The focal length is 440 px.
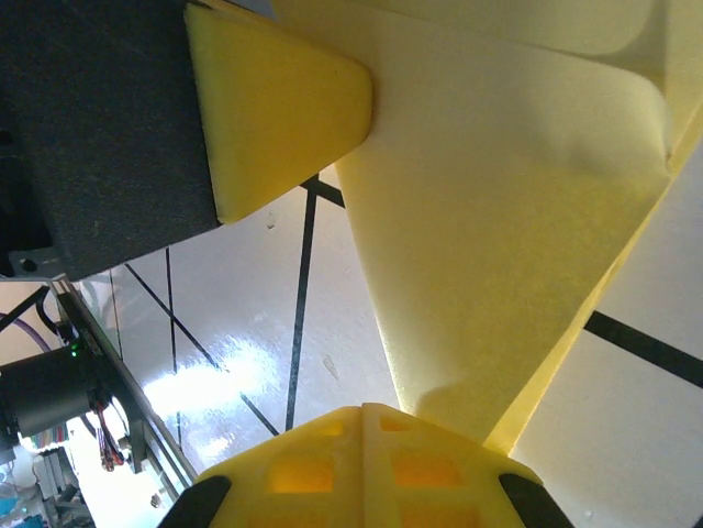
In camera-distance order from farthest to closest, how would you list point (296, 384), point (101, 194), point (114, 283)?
point (114, 283), point (296, 384), point (101, 194)

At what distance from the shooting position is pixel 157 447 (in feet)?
1.01

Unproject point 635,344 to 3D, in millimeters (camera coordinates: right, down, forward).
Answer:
(44, 12, 67)

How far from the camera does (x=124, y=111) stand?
0.07 metres

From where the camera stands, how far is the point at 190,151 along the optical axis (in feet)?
0.24

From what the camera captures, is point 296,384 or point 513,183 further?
point 296,384

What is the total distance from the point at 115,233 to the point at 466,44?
0.229 feet

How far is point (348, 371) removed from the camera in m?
0.12

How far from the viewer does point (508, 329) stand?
7.9 cm

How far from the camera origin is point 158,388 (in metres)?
0.27

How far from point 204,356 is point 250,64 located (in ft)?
0.53

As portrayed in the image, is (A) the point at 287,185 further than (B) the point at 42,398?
No

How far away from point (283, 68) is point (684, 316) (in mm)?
73

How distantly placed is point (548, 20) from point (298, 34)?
0.201 ft

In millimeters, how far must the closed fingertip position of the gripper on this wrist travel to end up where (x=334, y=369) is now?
36

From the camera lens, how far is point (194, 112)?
2.72 inches

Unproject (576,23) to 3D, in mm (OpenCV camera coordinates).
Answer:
(33, -36, 63)

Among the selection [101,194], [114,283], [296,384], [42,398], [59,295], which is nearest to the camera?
[101,194]

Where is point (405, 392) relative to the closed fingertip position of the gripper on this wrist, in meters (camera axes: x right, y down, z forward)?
(0.011, -0.005, 0.009)

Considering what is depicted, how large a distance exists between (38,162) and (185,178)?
2.1 centimetres

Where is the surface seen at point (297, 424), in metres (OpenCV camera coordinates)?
(-0.019, 0.054, 0.152)

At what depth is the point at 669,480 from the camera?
6.8 cm

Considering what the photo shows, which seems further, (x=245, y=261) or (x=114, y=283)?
(x=114, y=283)

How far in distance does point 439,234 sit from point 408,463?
0.144 feet

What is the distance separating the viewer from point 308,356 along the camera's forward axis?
13.6 cm

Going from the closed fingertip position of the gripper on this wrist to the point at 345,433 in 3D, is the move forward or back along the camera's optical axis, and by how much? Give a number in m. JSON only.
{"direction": "back", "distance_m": 0.017}

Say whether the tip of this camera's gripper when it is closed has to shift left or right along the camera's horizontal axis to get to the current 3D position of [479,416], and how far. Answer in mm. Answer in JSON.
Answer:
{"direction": "right", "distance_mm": 24}
